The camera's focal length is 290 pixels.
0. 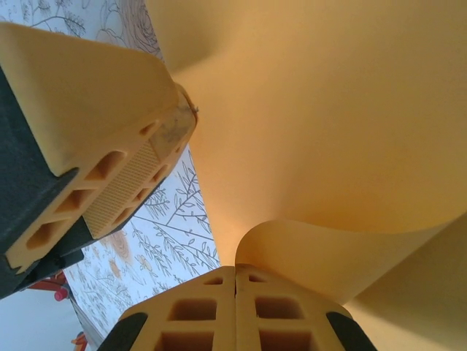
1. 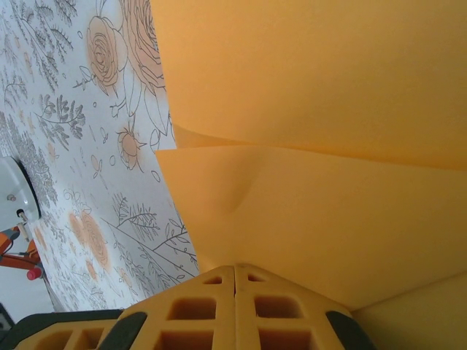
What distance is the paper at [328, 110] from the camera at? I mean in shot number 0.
7.1 centimeters
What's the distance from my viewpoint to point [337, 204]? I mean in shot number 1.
6.0 centimeters
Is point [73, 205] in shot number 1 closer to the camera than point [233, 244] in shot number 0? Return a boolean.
false
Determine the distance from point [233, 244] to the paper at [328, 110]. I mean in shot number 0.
6.7 centimeters
